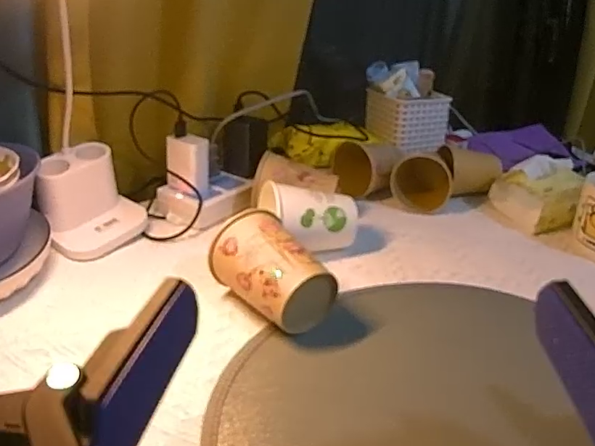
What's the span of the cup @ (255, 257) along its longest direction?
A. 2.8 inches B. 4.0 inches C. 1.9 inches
B
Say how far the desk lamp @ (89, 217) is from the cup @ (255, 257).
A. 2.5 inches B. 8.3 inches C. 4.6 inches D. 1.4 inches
B
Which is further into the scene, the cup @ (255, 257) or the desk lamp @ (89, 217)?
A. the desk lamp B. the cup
A
